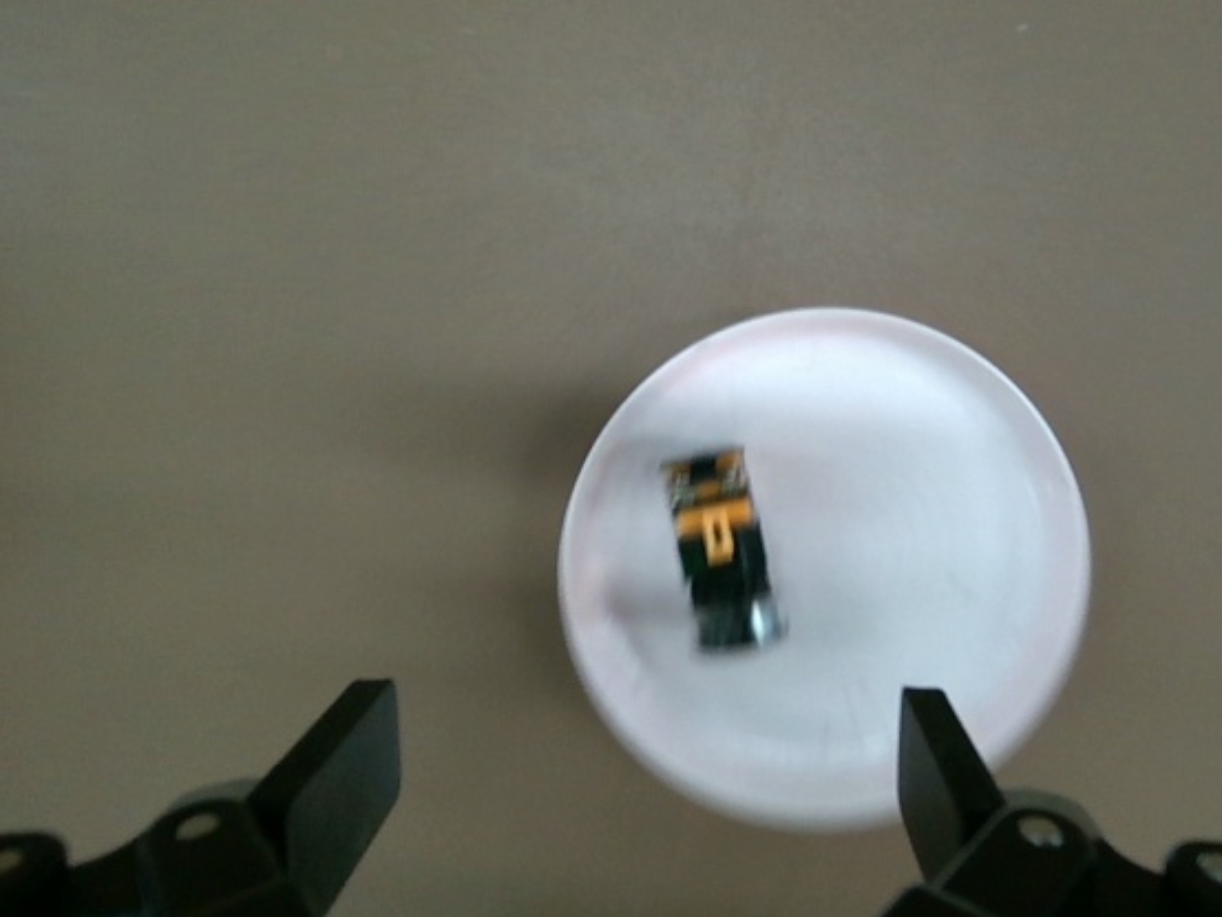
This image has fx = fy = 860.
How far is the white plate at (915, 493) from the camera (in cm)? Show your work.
Real size ~ 18.8 cm
Edge pixels: (586, 687), (1057, 446)
Size in pixels = sqrt((1057 - 586)**2 + (687 - 446)**2) = 529 px
Depth = focal length * real size / size in pixels = 860 * 18.8 / 529 = 30.6 cm
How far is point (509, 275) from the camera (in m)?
0.31
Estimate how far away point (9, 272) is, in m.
0.31
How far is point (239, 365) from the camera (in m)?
0.31
